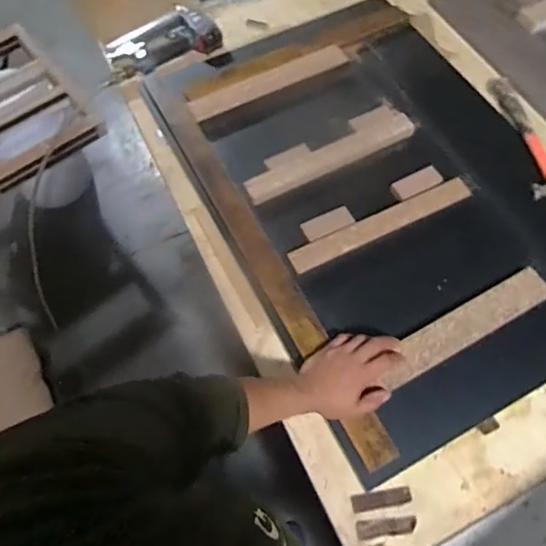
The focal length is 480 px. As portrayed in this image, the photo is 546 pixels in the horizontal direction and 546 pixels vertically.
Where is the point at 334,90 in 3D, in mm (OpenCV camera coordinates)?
(116, -342, 905)

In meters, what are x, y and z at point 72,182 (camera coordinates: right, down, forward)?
(-0.760, -0.344, 1.830)

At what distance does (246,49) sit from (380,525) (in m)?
0.87

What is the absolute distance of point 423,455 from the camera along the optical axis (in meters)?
0.64

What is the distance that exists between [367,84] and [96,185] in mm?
1297

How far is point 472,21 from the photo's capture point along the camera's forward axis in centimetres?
99.1

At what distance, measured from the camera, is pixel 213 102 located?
0.89 metres

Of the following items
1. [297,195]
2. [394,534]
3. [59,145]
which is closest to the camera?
[394,534]

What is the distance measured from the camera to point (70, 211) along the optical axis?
1847 mm

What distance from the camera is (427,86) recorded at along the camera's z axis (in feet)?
2.99

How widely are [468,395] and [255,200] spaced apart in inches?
17.05

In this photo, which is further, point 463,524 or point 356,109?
point 356,109

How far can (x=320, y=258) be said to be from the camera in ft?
2.41

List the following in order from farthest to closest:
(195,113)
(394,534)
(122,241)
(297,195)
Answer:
(122,241)
(195,113)
(297,195)
(394,534)

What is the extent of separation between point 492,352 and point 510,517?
21.3 cm

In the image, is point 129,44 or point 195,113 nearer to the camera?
point 195,113

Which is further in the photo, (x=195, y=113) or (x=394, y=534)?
(x=195, y=113)

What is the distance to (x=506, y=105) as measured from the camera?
883mm

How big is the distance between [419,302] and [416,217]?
0.14 metres

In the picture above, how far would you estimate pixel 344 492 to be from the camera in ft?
2.05

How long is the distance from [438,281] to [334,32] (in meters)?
0.57

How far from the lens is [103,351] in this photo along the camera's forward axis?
63.34 inches

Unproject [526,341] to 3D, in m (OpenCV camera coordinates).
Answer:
(0.368, 0.099, 0.700)
